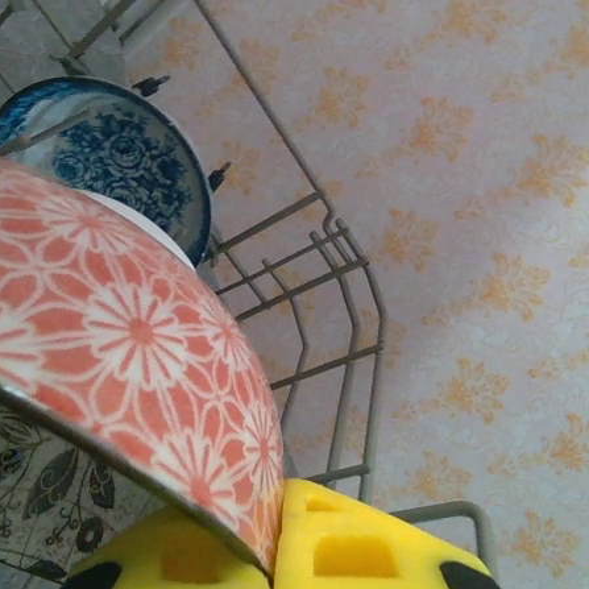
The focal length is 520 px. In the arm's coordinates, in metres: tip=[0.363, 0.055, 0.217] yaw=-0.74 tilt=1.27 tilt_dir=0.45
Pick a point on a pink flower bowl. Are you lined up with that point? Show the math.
Pink flower bowl: at (50, 277)
Going straight down, the gripper lands at: (68, 555)
Error right in the picture: about -0.058 m
Error up in the picture: about 0.010 m
Picture right, in the arm's axes = (cos(yaw), sin(yaw)) = (cos(-0.74), sin(-0.74)) = (0.738, -0.674)
Picture up, in the arm's axes = (-sin(yaw), cos(yaw)) = (0.674, 0.738)
Move = error right * picture right + error up * picture up = -0.058 * (0.738, -0.674) + 0.010 * (0.674, 0.738) = (-0.036, 0.046) m
New position = tip + move = (0.363, 0.055) + (-0.036, 0.046) = (0.327, 0.101) m
Distance to move = sqrt((-0.036)^2 + 0.046^2) = 0.058 m
Lined up (within 0.02 m)? 0.058 >= 0.02, so no
